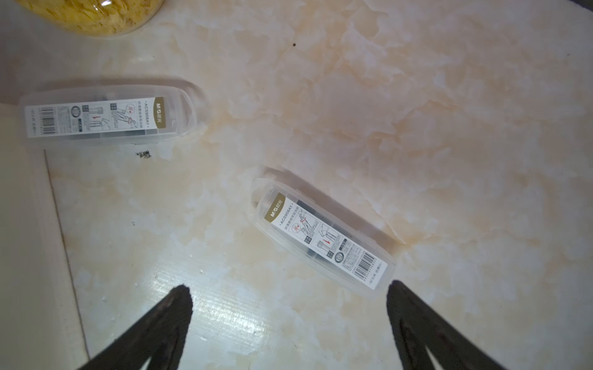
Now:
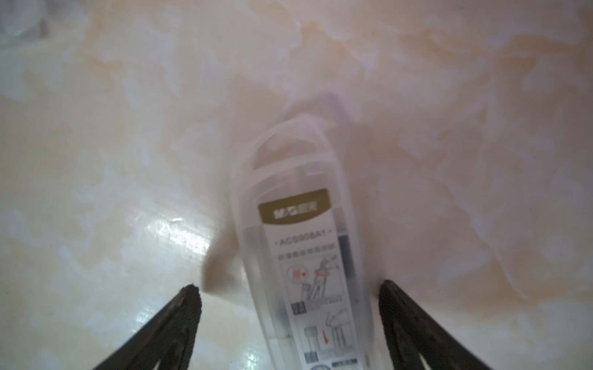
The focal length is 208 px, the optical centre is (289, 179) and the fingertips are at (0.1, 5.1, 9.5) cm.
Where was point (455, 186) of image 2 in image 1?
[362, 190]
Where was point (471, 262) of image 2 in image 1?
[376, 226]
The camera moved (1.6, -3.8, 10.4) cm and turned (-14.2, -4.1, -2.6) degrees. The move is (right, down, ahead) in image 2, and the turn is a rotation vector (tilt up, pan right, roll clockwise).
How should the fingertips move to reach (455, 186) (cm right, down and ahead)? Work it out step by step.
In image 1: (362, 190)
Lens distortion: small
With the camera's turn undone = (362, 190) rotated by (14.2, 4.1, 2.6) degrees = (381, 141)
Parallax in x = 381 − 455 = -74 px
Pixels from centre = 381 − 289 = 92 px
Depth = (focal length × move right − pixels from centre × move ahead) ÷ parallax = (208 × 1.6 − 92 × 10.4) ÷ (-74) = (332.8 − 956.8) ÷ (-74) = -624 ÷ (-74) = 8.4 cm
Right of the camera = (x − centre x) × depth ÷ focal length = (455 − 289) × 8.4 ÷ 208 = 6.7 cm
Down from the camera = (y − centre y) × depth ÷ focal length = (186 − 179) × 8.4 ÷ 208 = 0.3 cm
From the fingertips = (right, down, depth) − fingertips = (6.7, 0.3, 8.4) − (0.1, 5.1, 9.5) = (6.6, -4.8, -1.1) cm
Between the fingers? no
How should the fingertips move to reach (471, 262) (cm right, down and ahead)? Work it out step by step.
In image 1: (376, 226)
Lens distortion: small
With the camera's turn undone = (376, 226) rotated by (14.2, 4.1, 2.6) degrees = (390, 179)
Parallax in y = 179 − 262 = -83 px
Pixels from centre = 179 − 179 = 0 px
Depth = (focal length × move down − pixels from centre × move ahead) ÷ parallax = (208 × (-3.8) − 0 × 10.4) ÷ (-83) = (-790.4 − 0) ÷ (-83) = -790.4 ÷ (-83) = 9.5 cm
Right of the camera ≈ 8.4 cm
Down from the camera ≈ 3.6 cm
From the fingertips = (right, down, depth) − fingertips = (8.4, 3.6, 9.5) − (0.1, 5.1, 9.5) = (8.3, -1.5, 0.0) cm
Between the fingers? no
